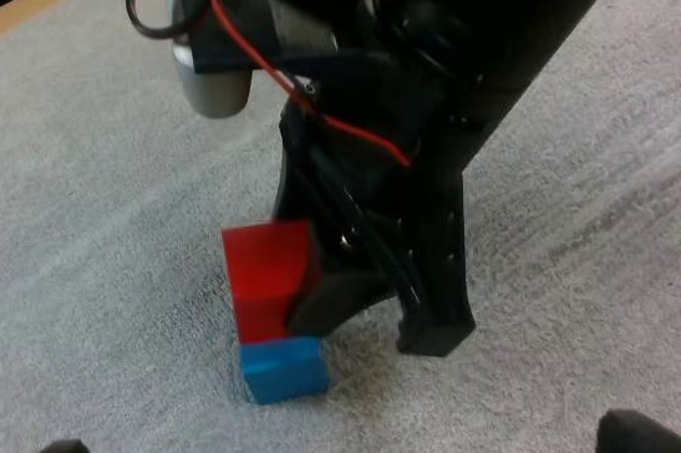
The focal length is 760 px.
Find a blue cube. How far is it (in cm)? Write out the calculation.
Pixel: (283, 370)
Edges: (241, 376), (325, 365)
Size in the image = √((325 − 241)² + (376 − 365)²) = 85 px
Physical size ≈ 4.0 cm
Distance = focal length × physical size / size in the image = 760 × 4.0 / 85 = 35.8 cm
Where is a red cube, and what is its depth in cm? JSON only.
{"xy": [268, 275], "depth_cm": 31.0}
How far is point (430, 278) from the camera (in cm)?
25.0
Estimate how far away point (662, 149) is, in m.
0.442
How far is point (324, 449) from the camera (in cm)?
37.1
